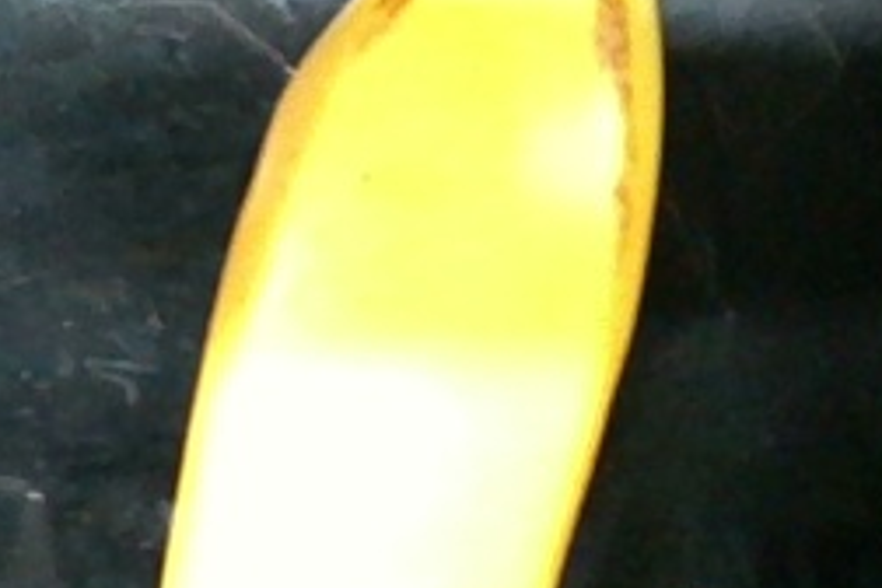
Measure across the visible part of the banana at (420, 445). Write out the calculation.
Actual size ≈ 3.3 cm
Opposite edges: (194, 408), (591, 474)
Apparent size = √((591 - 194)² + (474 - 408)²) = 402 px
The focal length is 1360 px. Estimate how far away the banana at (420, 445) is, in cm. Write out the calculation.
Distance = focal length × actual size / apparent size = 1360 × 3.3 / 402 = 11.2 cm
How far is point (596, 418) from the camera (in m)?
0.11
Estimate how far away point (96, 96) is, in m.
0.14
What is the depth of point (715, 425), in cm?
14.5
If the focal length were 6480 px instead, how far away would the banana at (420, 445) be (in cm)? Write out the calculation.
Distance = focal length × actual size / apparent size = 6480 × 3.3 / 402 = 53.2 cm
